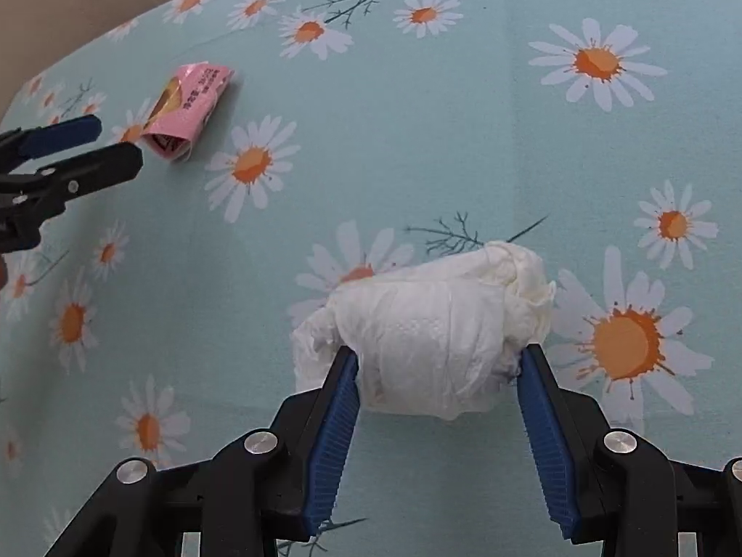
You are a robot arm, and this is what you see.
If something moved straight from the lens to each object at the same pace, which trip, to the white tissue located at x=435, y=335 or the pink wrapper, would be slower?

the pink wrapper

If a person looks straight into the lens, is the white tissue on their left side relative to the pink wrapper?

yes

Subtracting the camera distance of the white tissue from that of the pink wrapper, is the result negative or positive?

positive

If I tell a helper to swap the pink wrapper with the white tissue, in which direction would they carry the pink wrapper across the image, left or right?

right

